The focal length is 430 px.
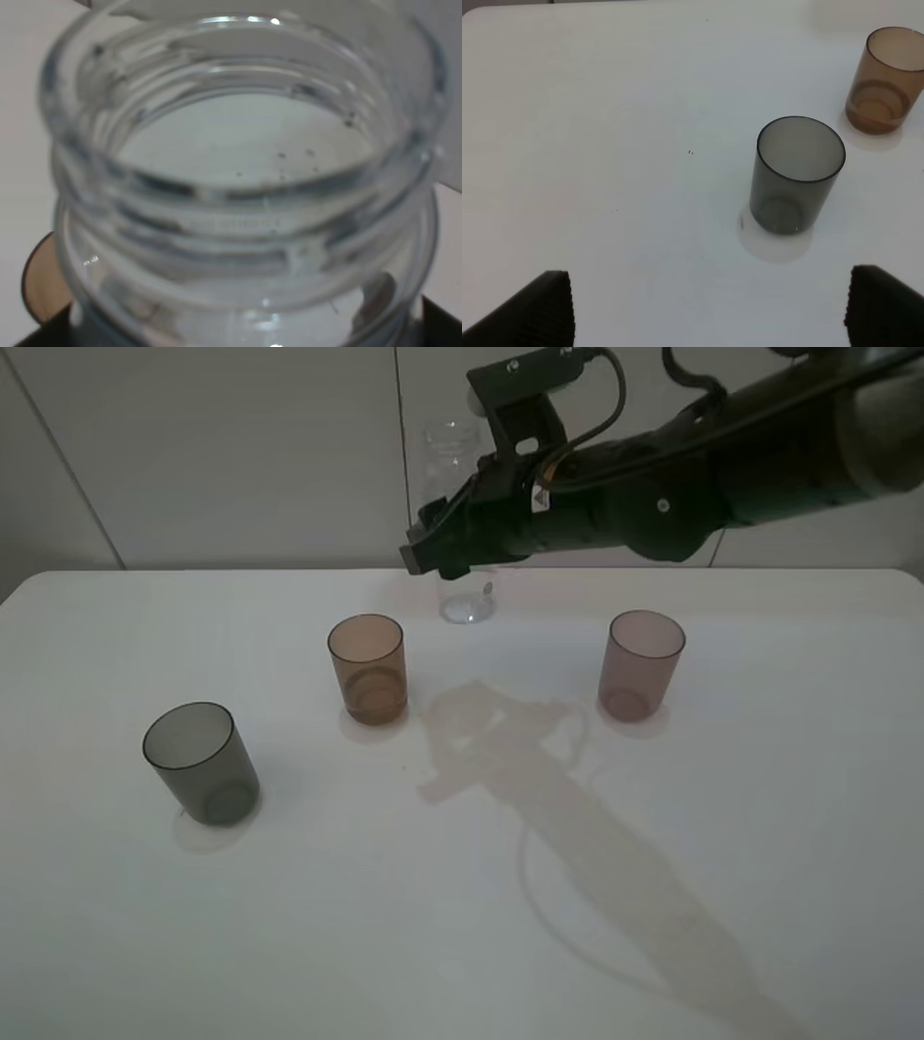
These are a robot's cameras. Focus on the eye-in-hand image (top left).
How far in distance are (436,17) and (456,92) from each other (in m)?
0.059

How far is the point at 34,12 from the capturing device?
1.793 feet

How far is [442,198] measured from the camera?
15.03 inches

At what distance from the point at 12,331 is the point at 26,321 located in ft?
0.034

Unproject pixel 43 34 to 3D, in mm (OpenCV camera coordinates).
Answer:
(-220, -167, 517)

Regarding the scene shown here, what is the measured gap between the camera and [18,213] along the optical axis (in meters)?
0.364

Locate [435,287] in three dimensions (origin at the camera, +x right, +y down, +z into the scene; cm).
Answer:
(15.2, 8.2, 32.3)

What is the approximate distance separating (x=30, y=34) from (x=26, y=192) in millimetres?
239

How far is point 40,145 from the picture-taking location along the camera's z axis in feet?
1.375

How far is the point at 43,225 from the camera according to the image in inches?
14.01

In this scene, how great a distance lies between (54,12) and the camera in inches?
21.48

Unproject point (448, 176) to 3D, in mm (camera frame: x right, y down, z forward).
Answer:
(193, 0, 387)

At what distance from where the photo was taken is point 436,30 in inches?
12.86

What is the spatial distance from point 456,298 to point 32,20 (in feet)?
1.761

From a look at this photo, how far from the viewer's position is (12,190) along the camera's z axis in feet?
1.251

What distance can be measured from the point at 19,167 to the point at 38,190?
0.036m

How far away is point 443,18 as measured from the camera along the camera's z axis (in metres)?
0.319
